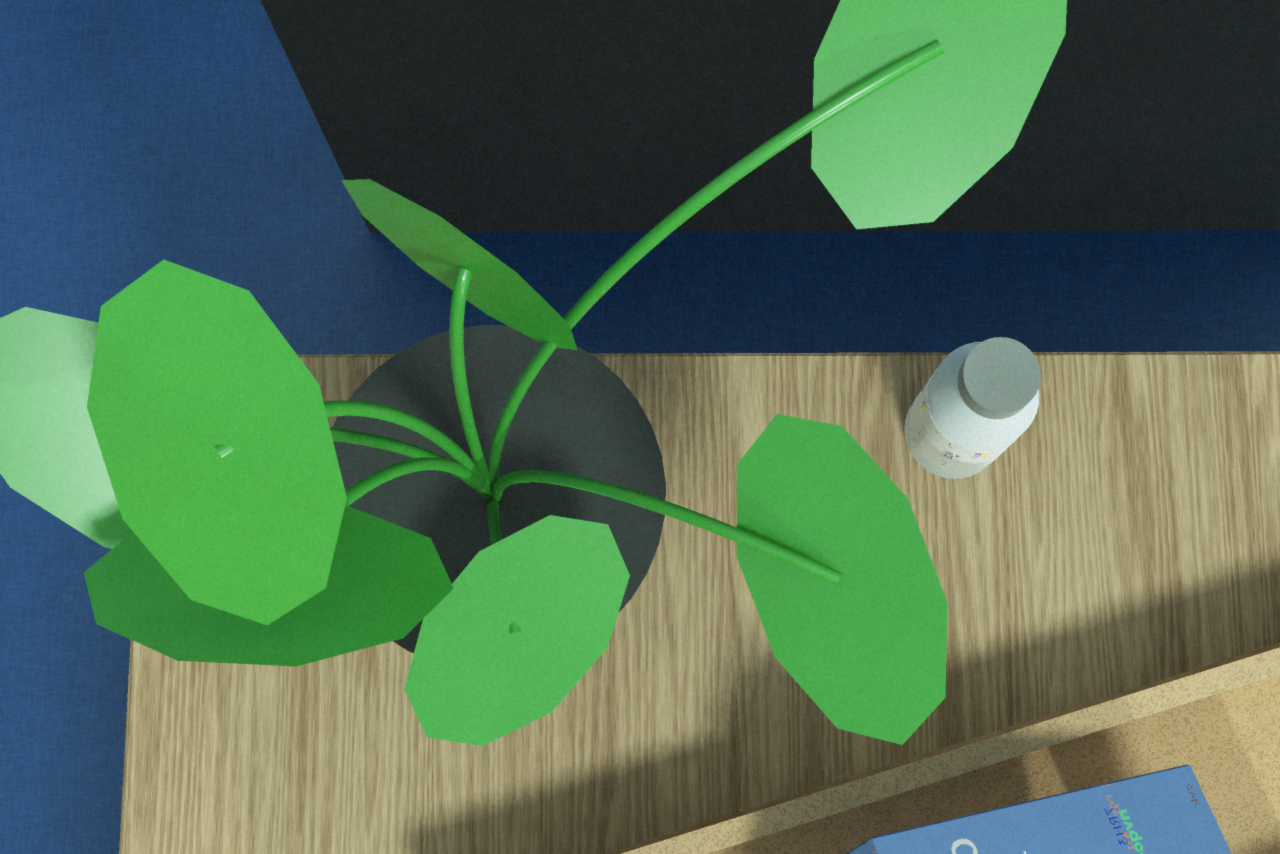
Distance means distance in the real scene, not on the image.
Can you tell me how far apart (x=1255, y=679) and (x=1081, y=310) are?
0.877 m

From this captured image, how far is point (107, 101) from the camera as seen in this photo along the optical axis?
1.577 metres

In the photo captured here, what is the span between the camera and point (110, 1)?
1596 millimetres

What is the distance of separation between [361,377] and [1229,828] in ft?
1.392

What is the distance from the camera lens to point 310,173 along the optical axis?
156.4 centimetres

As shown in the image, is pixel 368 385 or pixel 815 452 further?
pixel 368 385

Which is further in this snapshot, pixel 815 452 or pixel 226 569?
pixel 815 452

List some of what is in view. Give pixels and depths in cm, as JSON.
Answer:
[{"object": "bottle", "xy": [973, 407], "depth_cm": 69.4}]

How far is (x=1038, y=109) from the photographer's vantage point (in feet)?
4.198

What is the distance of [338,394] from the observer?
797 mm

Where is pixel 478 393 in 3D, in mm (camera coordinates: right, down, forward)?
(-61, -13, 676)

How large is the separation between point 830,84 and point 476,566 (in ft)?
0.726

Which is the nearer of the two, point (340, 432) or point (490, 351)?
point (340, 432)

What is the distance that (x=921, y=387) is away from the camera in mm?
798

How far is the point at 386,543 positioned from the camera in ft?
1.530

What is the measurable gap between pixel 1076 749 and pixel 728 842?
0.569ft

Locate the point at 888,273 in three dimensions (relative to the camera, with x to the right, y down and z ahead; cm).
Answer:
(21.6, -13.3, 154.7)

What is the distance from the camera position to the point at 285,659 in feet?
1.445
